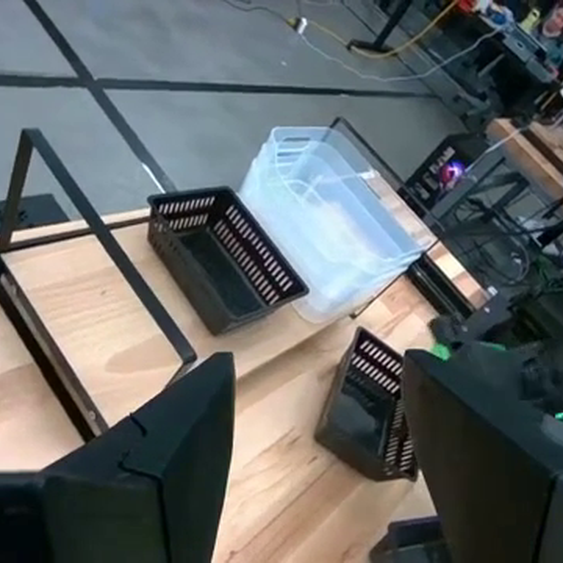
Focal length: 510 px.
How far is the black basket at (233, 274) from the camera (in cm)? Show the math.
Actual size ≈ 10.7 cm
Edge pixels: (175, 280), (259, 223)
Size in the image = sqrt((259 - 175)^2 + (280 - 223)^2) = 102 px
Depth = focal length * actual size / size in the image = 510 * 10.7 / 102 = 53.5 cm
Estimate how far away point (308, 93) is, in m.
3.32
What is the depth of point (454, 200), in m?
2.29
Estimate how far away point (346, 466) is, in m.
0.55
